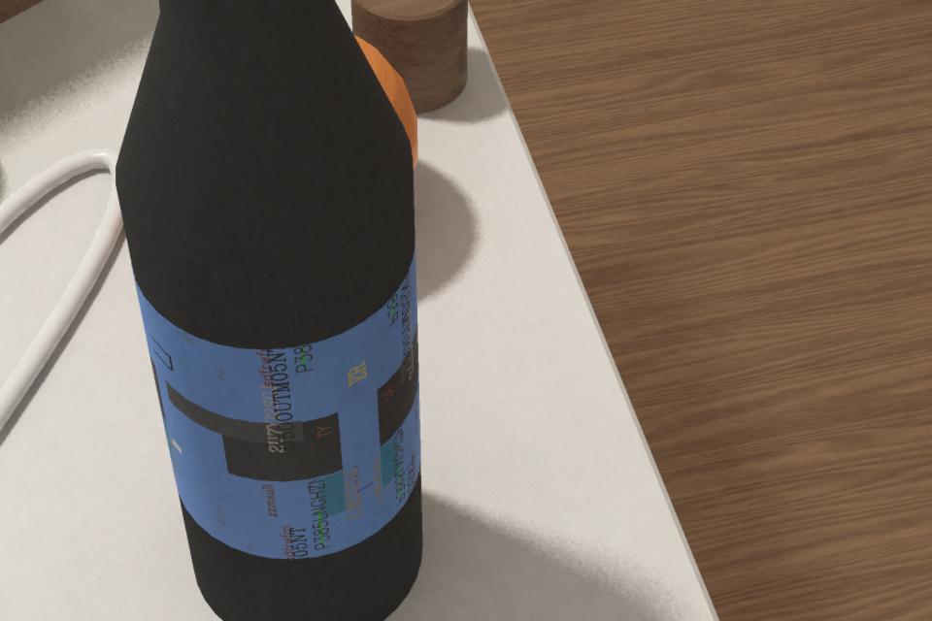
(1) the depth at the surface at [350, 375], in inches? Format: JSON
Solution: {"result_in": 14.3}
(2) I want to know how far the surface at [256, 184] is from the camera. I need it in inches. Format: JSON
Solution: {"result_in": 12.7}
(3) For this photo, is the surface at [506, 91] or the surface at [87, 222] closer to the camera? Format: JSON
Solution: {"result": "surface at [87, 222]"}
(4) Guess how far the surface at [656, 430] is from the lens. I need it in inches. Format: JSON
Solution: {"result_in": 64.7}
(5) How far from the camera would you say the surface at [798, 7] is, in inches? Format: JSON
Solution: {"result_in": 81.5}
